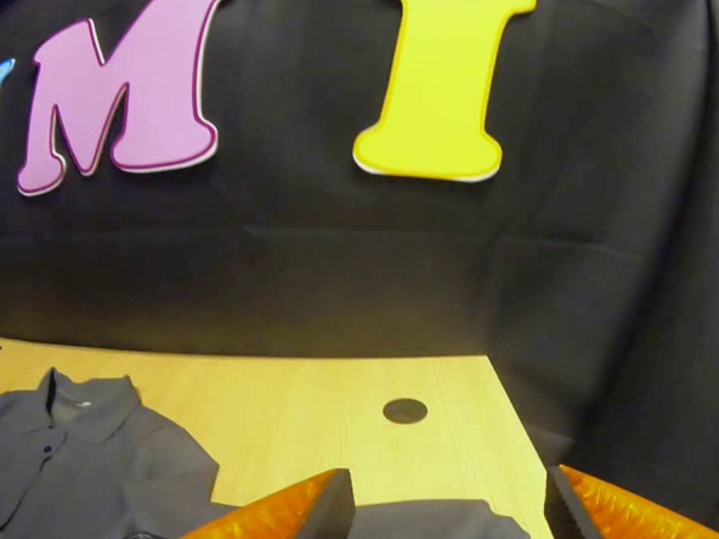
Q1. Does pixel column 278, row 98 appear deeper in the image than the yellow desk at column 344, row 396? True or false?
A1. False.

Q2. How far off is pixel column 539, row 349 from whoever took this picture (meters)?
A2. About 0.496m.

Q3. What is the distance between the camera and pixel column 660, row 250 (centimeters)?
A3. About 38.4cm.

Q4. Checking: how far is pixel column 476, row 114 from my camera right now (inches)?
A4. About 15.0in.

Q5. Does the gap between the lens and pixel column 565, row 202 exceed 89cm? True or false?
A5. False.

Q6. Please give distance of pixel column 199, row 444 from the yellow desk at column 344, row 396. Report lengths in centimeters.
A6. About 19.2cm.

